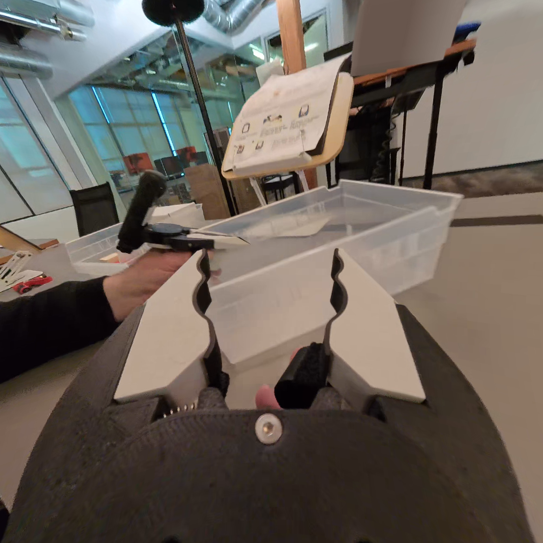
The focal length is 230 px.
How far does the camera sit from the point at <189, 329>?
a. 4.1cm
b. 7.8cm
b. 7.8cm

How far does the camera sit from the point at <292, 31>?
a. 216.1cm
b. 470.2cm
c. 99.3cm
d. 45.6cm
a. 216.1cm

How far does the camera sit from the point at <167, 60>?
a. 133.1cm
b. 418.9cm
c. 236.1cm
b. 418.9cm

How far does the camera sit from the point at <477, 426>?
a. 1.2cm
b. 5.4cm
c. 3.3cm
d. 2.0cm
b. 5.4cm

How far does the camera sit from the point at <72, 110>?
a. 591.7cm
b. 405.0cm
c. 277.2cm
b. 405.0cm

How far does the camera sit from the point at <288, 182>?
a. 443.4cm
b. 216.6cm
b. 216.6cm

